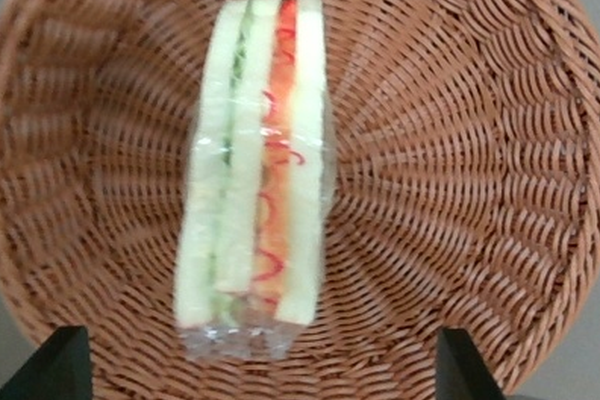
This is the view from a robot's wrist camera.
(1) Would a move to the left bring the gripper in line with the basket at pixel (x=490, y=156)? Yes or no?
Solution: no
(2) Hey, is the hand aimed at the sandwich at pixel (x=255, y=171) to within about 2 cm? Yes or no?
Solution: no
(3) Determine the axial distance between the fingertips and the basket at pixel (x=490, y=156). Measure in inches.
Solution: About 5.7 in.
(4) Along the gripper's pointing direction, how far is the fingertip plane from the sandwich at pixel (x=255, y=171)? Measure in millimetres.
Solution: Still 58 mm.
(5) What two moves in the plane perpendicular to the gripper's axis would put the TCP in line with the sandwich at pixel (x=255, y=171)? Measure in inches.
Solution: Move the gripper 0.3 in to the left and 1.4 in up.
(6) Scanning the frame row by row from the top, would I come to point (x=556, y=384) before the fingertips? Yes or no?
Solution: No.
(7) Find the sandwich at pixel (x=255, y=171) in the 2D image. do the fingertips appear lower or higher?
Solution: In the 2D image, the fingertips appear lower than the sandwich at pixel (x=255, y=171).
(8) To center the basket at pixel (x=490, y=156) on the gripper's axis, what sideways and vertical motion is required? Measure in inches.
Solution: The in-plane displacement from the gripper axis to the basket at pixel (x=490, y=156) amounts to 4.1 in to the right and 1.0 in up.
